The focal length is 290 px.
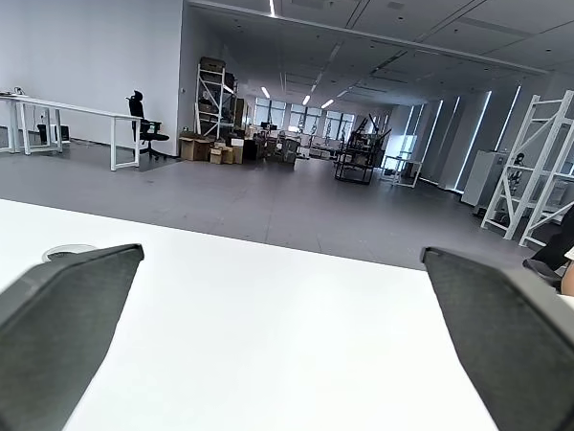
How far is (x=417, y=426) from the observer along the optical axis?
0.677 feet

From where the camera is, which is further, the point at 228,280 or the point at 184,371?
the point at 228,280

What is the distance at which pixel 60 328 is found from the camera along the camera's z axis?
57 mm

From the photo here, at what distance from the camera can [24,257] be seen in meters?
0.326

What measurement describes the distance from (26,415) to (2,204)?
1.891ft

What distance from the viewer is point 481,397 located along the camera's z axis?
66mm

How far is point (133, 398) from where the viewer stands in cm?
18.7

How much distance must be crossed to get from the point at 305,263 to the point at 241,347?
20.6 centimetres

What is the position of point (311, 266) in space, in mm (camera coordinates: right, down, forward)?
(37, 78, 436)

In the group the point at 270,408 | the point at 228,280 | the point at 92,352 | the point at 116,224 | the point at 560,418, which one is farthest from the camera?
the point at 116,224

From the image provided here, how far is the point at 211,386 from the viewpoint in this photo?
20.8 centimetres

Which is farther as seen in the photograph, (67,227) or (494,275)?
(67,227)

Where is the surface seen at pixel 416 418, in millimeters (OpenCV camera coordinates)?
(99, 155, 213)

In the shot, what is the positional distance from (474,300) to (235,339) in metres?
0.230

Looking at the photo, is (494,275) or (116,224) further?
(116,224)

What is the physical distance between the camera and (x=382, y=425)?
20.3 cm

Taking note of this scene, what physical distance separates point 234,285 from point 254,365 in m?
0.126

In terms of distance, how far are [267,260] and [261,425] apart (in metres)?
0.257

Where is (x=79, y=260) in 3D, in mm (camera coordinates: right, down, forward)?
(-48, 11, 66)

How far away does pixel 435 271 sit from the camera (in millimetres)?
89

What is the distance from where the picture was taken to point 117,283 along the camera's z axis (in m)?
0.083

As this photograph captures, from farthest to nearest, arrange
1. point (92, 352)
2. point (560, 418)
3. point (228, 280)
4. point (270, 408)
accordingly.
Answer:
point (228, 280), point (270, 408), point (92, 352), point (560, 418)

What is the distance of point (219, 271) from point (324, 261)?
172 millimetres
